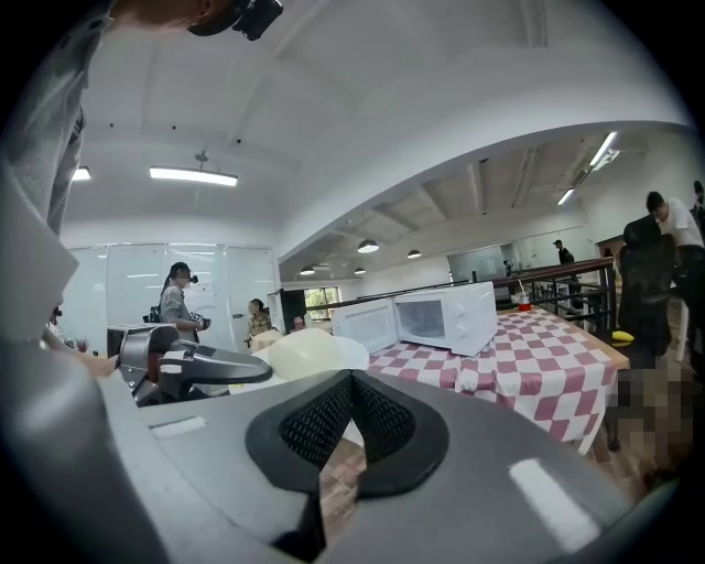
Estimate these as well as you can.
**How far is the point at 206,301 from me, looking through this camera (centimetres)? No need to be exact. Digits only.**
236

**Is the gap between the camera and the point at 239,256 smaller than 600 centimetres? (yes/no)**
Yes

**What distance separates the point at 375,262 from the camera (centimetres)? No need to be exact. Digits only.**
629

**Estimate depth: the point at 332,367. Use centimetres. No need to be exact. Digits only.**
19

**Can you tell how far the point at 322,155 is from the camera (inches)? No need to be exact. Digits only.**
96

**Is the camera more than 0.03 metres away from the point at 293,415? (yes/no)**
Yes

